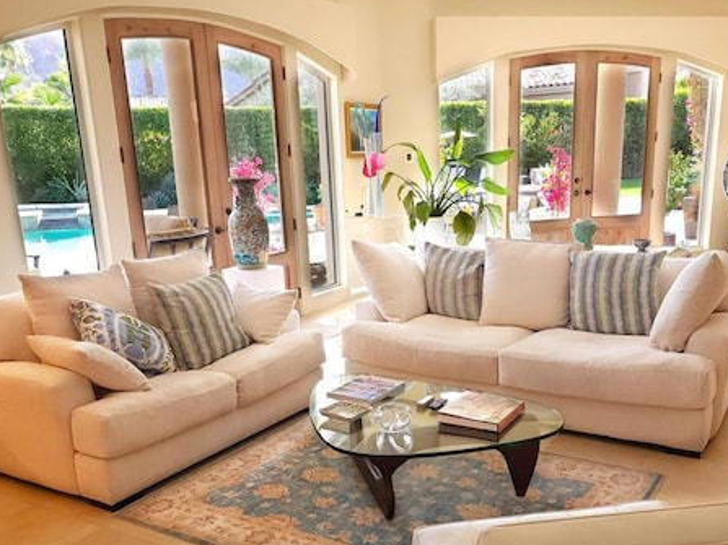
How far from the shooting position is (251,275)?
15.1ft

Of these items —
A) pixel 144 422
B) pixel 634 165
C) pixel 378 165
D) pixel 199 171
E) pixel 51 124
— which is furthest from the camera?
pixel 634 165

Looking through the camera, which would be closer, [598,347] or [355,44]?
[598,347]

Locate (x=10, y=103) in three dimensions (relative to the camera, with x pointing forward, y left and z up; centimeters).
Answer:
(383, 207, 100)

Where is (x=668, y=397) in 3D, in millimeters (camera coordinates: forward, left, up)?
(2809, -1420, -585)

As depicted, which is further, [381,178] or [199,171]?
[381,178]

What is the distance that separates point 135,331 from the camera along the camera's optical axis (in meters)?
3.13

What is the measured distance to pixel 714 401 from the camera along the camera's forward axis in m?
2.92

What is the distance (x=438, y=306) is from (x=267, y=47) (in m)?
2.84

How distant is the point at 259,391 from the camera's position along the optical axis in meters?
3.28

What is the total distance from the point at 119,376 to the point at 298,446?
0.95 m

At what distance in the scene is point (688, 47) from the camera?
263 inches

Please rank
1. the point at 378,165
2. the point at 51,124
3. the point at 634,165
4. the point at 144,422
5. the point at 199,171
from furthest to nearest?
the point at 634,165 > the point at 378,165 > the point at 199,171 > the point at 51,124 > the point at 144,422

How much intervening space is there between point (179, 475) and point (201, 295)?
3.09 feet

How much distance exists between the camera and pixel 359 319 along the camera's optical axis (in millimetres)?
4025

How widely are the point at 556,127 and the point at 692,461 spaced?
4.88m

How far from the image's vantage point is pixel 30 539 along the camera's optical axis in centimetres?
262

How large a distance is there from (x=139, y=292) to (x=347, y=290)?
3170mm

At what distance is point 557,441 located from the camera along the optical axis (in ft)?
10.3

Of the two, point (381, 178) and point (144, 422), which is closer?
point (144, 422)

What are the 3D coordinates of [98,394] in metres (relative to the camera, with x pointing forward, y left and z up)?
(2.98, 1.22, -0.56)

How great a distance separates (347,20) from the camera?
580 cm

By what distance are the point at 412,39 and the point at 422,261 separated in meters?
3.22
